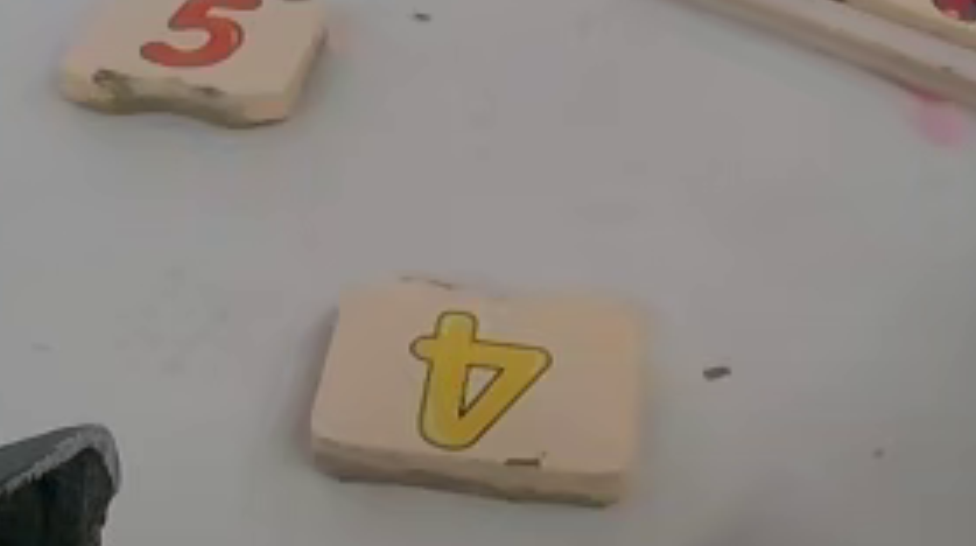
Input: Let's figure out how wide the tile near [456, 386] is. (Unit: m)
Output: Approximately 0.035 metres.
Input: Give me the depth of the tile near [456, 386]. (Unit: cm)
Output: Approximately 15.0 centimetres.
